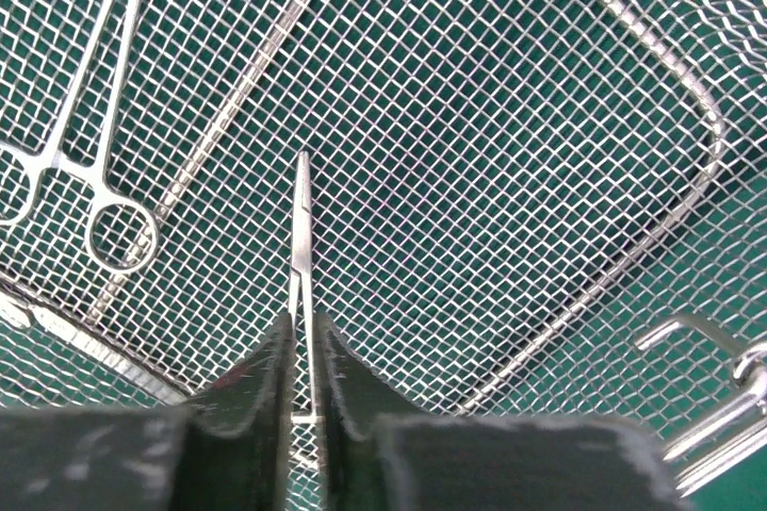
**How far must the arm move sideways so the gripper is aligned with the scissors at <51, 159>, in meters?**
0.088 left

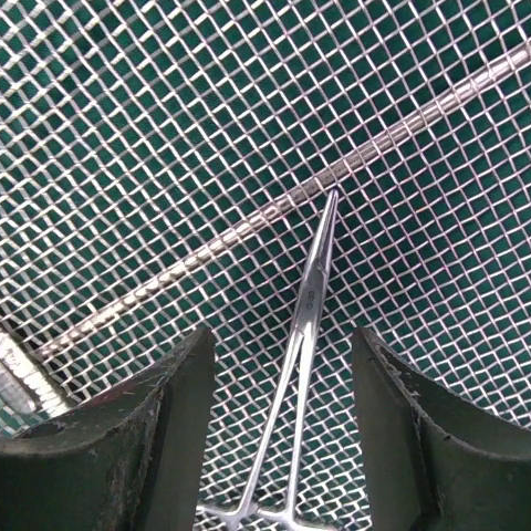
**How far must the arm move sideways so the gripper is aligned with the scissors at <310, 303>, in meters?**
0.009 right

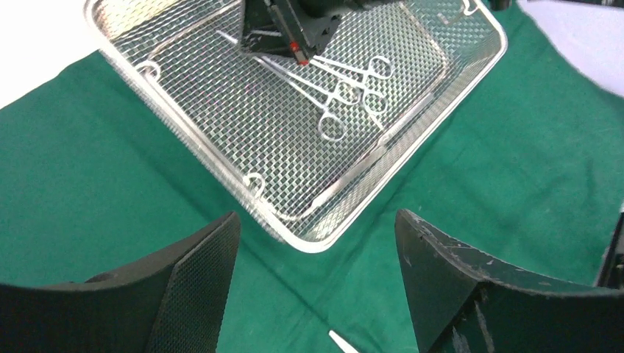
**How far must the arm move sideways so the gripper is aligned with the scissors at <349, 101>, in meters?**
0.035 right

